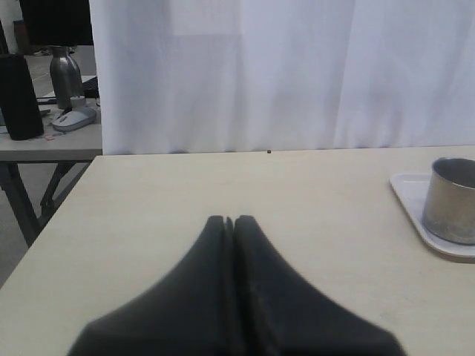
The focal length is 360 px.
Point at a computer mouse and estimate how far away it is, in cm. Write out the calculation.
Position in the image: (82, 116)
Endpoints: (54, 127), (95, 111)
Apparent span = sqrt((95 - 54)**2 + (127 - 111)**2) = 44 px
Real span ~ 10.7 cm
Distance = focal length * real span / apparent span = 360 * 10.7 / 44 = 87.5 cm
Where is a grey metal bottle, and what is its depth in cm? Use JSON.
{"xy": [64, 72], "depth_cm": 92.2}
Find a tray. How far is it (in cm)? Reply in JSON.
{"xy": [411, 187], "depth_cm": 56.6}
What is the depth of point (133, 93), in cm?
62.5
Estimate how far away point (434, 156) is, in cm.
66.5
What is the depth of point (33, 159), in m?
0.742
